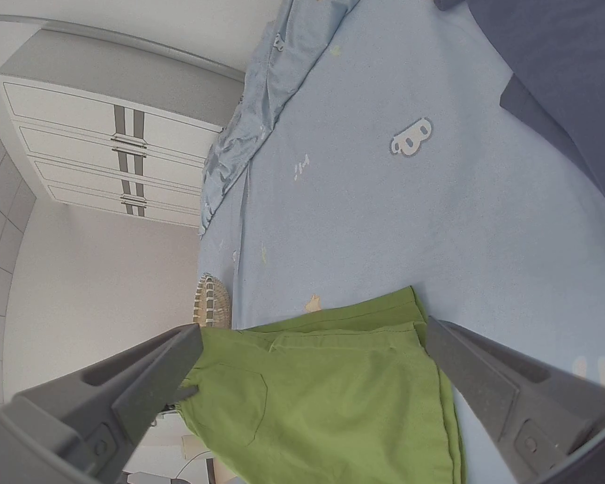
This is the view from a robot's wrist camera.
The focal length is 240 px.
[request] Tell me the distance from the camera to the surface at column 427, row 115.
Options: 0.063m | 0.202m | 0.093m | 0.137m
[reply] 0.202m
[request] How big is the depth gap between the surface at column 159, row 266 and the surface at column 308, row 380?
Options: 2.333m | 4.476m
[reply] 2.333m
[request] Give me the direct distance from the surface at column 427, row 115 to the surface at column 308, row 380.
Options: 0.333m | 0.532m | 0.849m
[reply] 0.333m
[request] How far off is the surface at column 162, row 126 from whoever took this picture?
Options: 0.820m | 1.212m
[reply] 1.212m
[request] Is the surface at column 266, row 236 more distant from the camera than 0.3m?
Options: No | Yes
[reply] Yes
